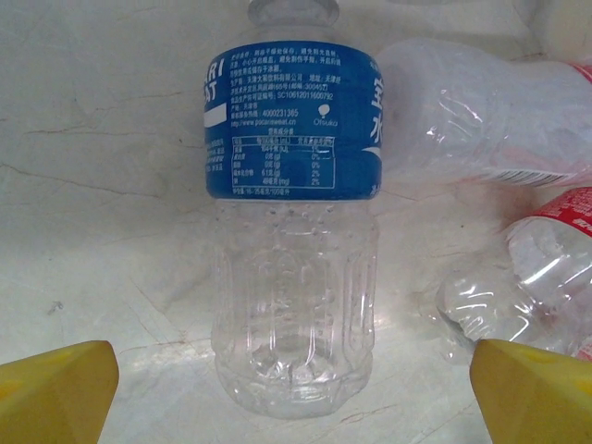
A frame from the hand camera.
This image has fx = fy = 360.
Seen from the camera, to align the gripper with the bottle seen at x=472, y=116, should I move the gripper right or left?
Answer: right
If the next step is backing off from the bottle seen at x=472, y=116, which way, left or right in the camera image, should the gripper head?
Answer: left
